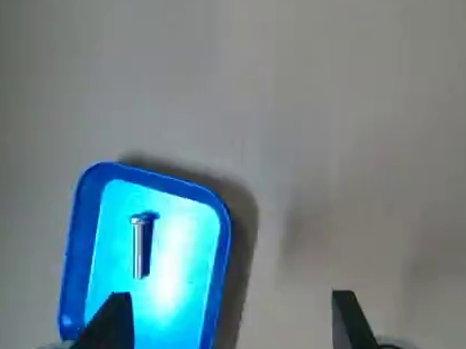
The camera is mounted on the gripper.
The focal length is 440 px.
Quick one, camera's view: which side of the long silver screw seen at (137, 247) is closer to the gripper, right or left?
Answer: right
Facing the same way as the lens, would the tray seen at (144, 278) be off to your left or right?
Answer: left
